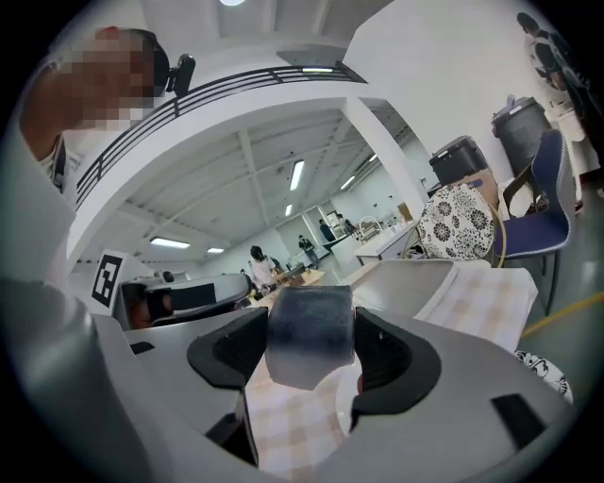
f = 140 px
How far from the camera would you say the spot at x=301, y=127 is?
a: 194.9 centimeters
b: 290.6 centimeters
a

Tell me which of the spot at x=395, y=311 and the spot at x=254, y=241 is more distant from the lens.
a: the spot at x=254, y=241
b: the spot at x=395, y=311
a

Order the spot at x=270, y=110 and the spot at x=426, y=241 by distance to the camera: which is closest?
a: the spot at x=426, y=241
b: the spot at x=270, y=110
a

